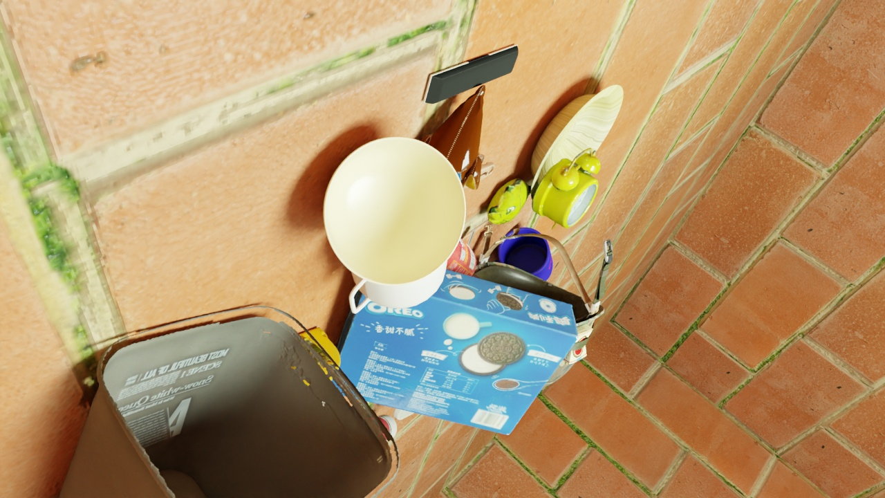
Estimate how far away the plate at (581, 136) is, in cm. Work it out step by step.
Opposite edges: (620, 86), (534, 190)
Physical span ≈ 18.2 cm
Apparent span = √((620 - 534)² + (190 - 86)²) = 135 px
Focal length ≈ 630 px
Depth = focal length × physical span / apparent span = 630 × 18.2 / 135 = 84.9 cm
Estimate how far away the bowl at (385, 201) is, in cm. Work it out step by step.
Opposite edges: (394, 137), (394, 284)
Physical span ≈ 12.4 cm
Apparent span = 284 - 137 = 147 px
Depth = focal length × physical span / apparent span = 630 × 12.4 / 147 = 53.1 cm
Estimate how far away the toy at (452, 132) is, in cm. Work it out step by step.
Opposite edges: (477, 88), (476, 188)
Physical span ≈ 9.6 cm
Apparent span = √((477 - 476)² + (188 - 88)²) = 100 px
Depth = focal length × physical span / apparent span = 630 × 9.6 / 100 = 60.5 cm
